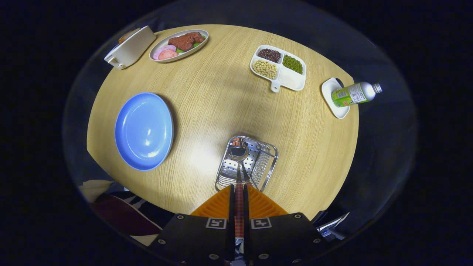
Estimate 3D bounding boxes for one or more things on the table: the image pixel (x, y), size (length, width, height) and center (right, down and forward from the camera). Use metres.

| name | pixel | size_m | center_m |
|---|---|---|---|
| white divided tray | [287, 78] | [0.192, 0.159, 0.020] | [0.115, -0.206, 0.271] |

